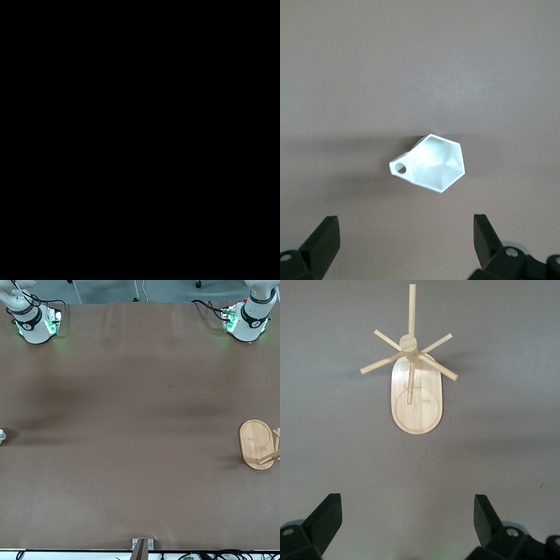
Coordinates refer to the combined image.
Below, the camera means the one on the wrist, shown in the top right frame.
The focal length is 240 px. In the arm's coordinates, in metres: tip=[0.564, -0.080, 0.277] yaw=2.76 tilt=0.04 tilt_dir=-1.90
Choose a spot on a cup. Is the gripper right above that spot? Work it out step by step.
Cup: at (433, 162)
Spot straight below the gripper: (414, 159)
Error right in the picture ≈ 0.033 m
Error up in the picture ≈ -0.012 m
Picture right, in the arm's axes = (cos(yaw), sin(yaw)) = (cos(2.76), sin(2.76)) = (-0.928, 0.372)
Picture up, in the arm's axes = (-sin(yaw), cos(yaw)) = (-0.372, -0.928)
Move = error right × picture right + error up × picture up = 0.033 × (-0.928, 0.372) + (-0.012) × (-0.372, -0.928) = (-0.026, 0.023) m
New position = tip + move = (0.564, -0.080) + (-0.026, 0.023) = (0.538, -0.057) m
Length of the move = √((-0.026)² + 0.023²) = 0.035 m
Lined up (within 0.02 m)? 0.035 ≥ 0.02, so no
